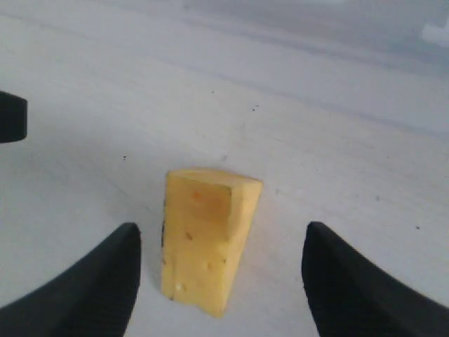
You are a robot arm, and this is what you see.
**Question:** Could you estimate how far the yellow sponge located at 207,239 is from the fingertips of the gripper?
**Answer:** 3.3 cm

